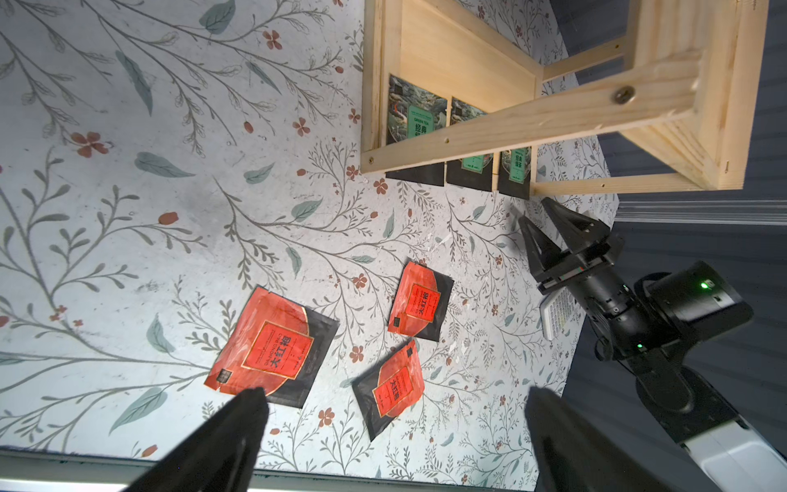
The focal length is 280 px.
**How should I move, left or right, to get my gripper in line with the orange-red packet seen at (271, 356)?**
Relative to my fingers, the orange-red packet seen at (271, 356) is on my left.

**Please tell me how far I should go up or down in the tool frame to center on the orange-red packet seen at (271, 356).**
The up/down offset of the orange-red packet seen at (271, 356) from the tool axis, in the end effector's frame, is 9.9 centimeters down.

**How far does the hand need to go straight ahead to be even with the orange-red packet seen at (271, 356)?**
Projected onto the approach axis, the distance from the fingertips to the orange-red packet seen at (271, 356) comes to 11.0 centimeters.

